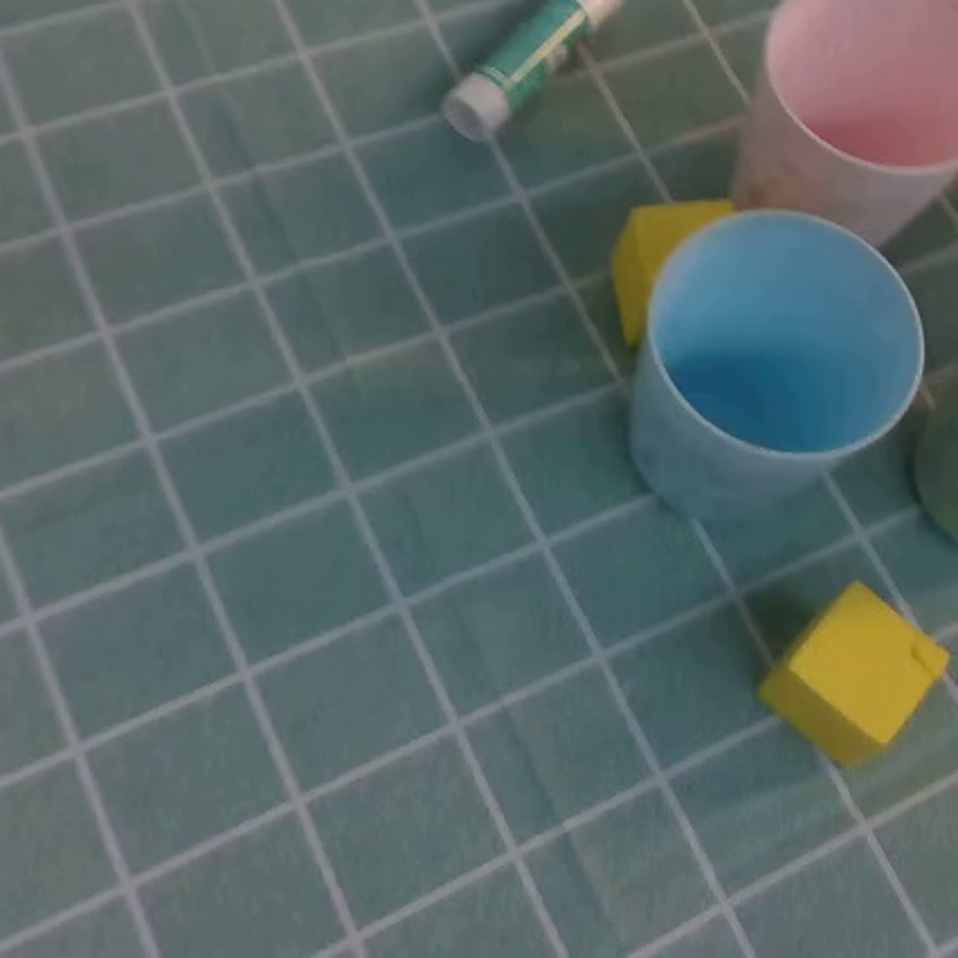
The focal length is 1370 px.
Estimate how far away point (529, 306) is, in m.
0.456
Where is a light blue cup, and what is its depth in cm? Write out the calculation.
Pixel: (781, 360)
Edge pixels: (631, 443), (888, 265)
Apparent size = sqrt((888 - 631)^2 + (443 - 265)^2) = 313 px
True size ≈ 9.5 cm
Depth = focal length * true size / apparent size = 1370 * 9.5 / 313 = 41.6 cm
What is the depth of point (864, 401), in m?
0.389
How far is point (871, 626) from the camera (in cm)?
39.2
